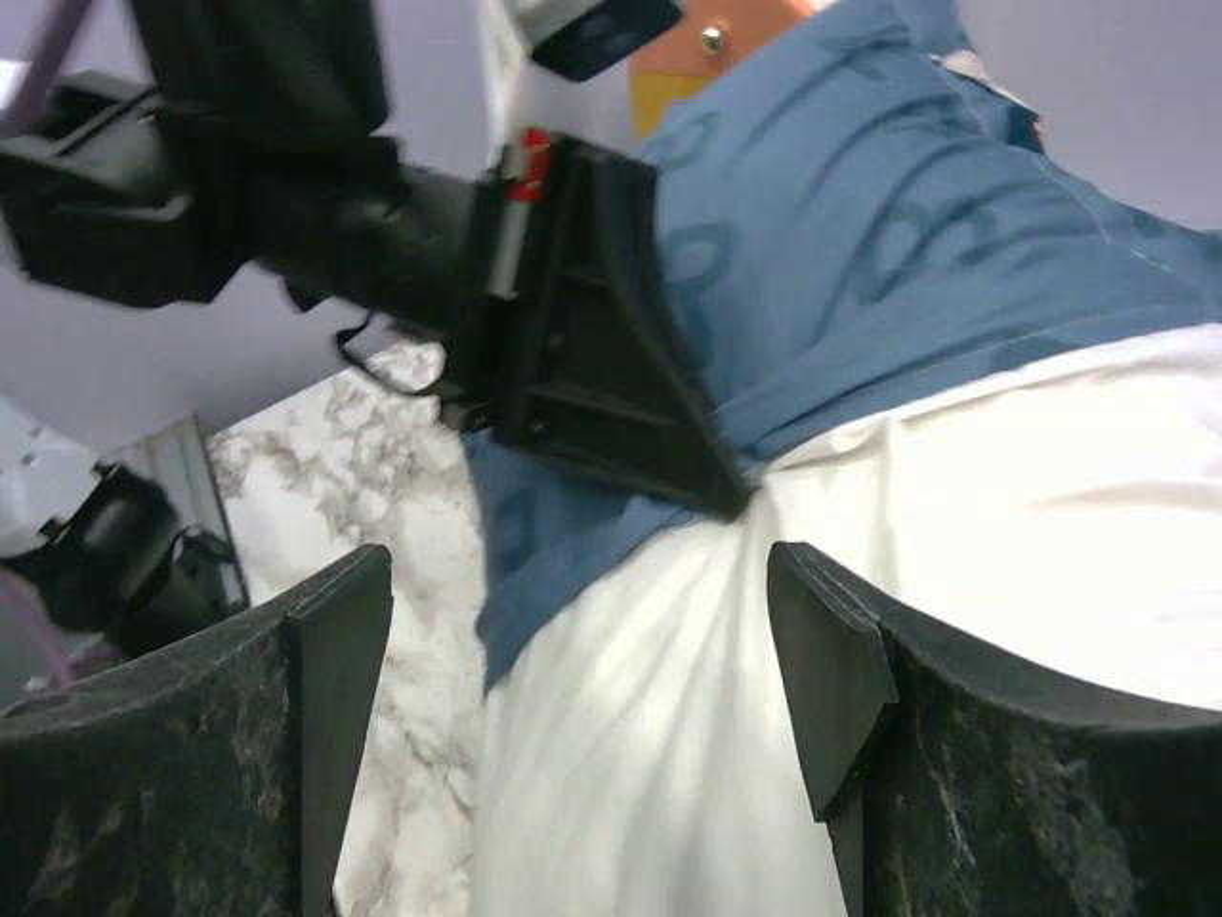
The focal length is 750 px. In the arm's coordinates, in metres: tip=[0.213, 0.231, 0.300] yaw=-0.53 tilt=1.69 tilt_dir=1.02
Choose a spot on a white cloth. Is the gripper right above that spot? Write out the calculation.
White cloth: at (1037, 505)
Going straight down, the gripper lands at: (646, 742)
Error right in the picture ≈ 0.106 m
Error up in the picture ≈ 0.027 m
Picture right, in the arm's axes = (cos(yaw), sin(yaw)) = (cos(-0.53), sin(-0.53)) = (0.863, -0.506)
Picture up, in the arm's axes = (-sin(yaw), cos(yaw)) = (0.506, 0.863)
Move = error right × picture right + error up × picture up = 0.106 × (0.863, -0.506) + 0.027 × (0.506, 0.863) = (0.105, -0.030) m
Target = tip + move = (0.213, 0.231) + (0.105, -0.030) = (0.318, 0.201) m
Length of the move = √(0.105² + (-0.030)²) = 0.109 m
Lined up (within 0.02 m)? 0.109 ≥ 0.02, so no
